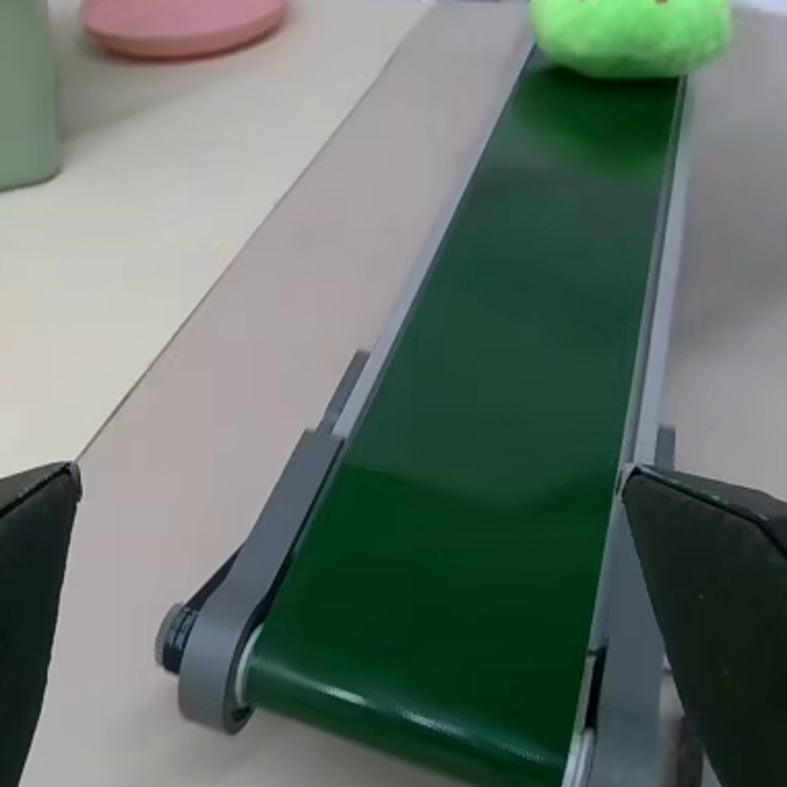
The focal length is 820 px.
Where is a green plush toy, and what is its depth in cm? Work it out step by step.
Position in the image: (631, 11)
Endpoints: (531, 7), (730, 15)
Size in pixels = sqrt((730 - 531)**2 + (15 - 7)**2) = 199 px
Actual size ~ 9.6 cm
Depth = focal length * actual size / size in pixels = 820 * 9.6 / 199 = 39.6 cm
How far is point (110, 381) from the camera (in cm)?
38.9
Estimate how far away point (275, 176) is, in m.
0.523
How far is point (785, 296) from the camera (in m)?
0.388
